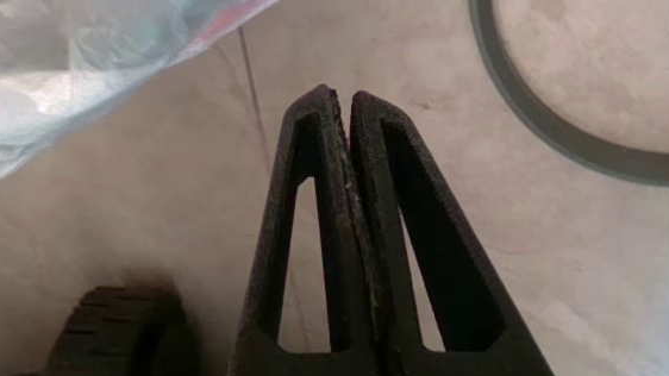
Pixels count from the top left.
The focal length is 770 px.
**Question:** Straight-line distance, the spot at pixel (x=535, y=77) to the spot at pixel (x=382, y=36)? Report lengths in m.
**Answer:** The spot at pixel (x=535, y=77) and the spot at pixel (x=382, y=36) sit about 0.094 m from each other.

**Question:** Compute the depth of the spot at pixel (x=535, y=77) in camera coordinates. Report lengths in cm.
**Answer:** The distance from the camera to the spot at pixel (x=535, y=77) is 46.2 cm.

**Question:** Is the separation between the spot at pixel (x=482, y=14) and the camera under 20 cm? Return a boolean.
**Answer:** false

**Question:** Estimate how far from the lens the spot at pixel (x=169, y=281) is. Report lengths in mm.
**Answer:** From the viewpoint of this photo, the spot at pixel (x=169, y=281) is 578 mm away.

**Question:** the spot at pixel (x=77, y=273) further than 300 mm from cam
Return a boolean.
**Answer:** true

